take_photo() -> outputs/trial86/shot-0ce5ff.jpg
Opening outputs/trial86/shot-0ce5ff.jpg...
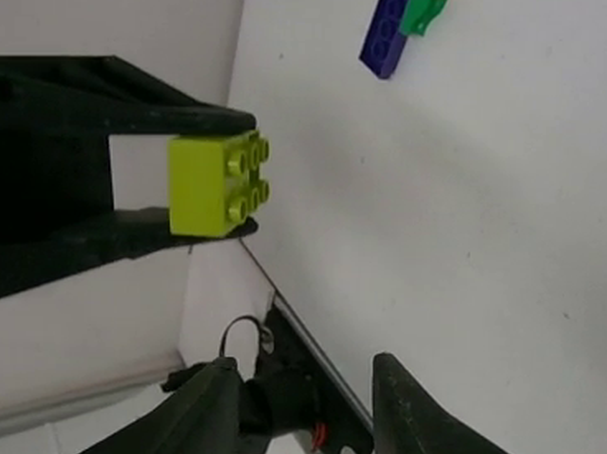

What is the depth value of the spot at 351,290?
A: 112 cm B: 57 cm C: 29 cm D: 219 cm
B
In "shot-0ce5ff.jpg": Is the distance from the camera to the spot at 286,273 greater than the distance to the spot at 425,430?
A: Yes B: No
A
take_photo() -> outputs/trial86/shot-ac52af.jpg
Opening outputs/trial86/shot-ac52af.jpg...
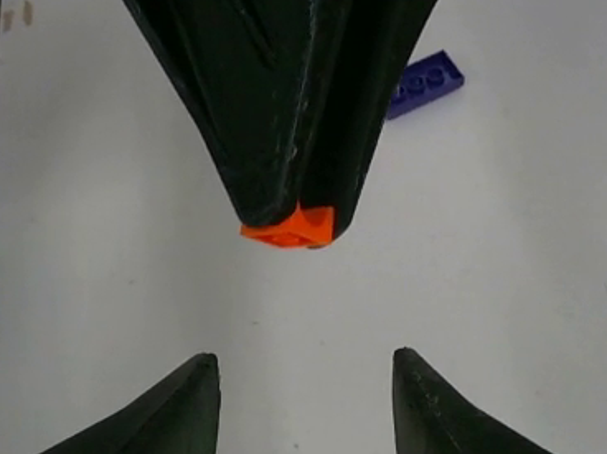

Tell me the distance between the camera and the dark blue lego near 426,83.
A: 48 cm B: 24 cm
A
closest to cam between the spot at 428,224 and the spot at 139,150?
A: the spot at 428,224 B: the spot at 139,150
A
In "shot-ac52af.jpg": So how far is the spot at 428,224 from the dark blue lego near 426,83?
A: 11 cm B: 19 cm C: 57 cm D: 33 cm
A
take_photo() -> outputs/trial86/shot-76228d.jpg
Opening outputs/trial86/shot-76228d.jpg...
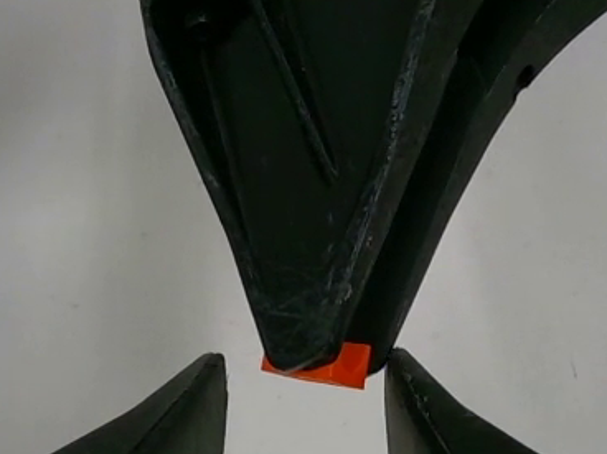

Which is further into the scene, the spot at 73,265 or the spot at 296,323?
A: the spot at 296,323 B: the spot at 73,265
B
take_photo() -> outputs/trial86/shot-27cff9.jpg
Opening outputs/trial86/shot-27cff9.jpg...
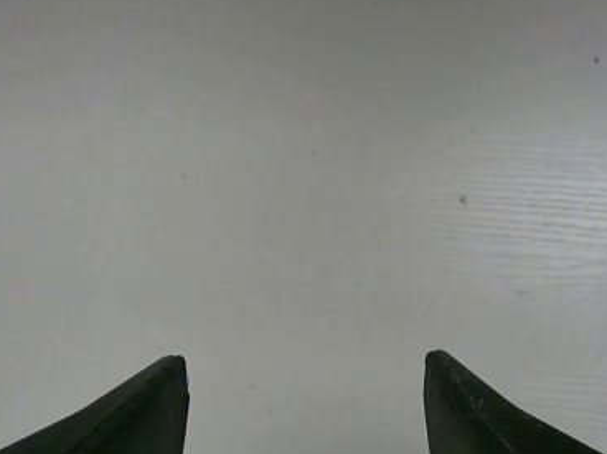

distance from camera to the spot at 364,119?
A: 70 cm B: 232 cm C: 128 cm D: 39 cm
D
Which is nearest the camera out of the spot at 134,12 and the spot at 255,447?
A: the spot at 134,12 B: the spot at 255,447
B
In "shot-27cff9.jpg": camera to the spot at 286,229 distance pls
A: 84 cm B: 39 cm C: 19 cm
B
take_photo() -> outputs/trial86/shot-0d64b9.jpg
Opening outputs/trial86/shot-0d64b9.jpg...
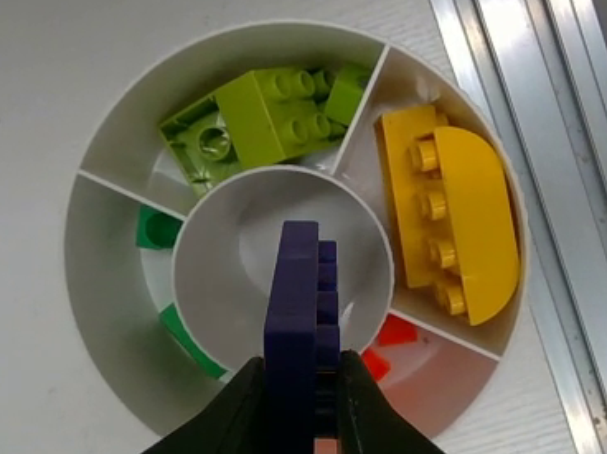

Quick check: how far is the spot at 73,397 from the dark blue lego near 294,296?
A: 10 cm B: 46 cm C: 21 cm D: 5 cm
C
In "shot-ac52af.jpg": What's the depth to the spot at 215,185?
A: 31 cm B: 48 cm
B
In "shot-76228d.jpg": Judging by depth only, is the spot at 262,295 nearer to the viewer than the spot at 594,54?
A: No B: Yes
B
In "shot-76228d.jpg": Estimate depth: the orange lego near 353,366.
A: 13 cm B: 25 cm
A
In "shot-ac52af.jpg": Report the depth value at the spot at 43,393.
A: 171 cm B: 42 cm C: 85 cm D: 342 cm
B
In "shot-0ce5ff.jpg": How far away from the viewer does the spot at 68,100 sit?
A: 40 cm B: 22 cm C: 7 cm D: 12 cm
B
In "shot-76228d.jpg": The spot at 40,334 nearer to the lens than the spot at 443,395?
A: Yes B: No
B
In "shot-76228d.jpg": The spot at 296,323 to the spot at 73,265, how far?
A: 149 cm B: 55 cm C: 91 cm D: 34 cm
D
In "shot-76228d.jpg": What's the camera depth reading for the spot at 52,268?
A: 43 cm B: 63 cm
A
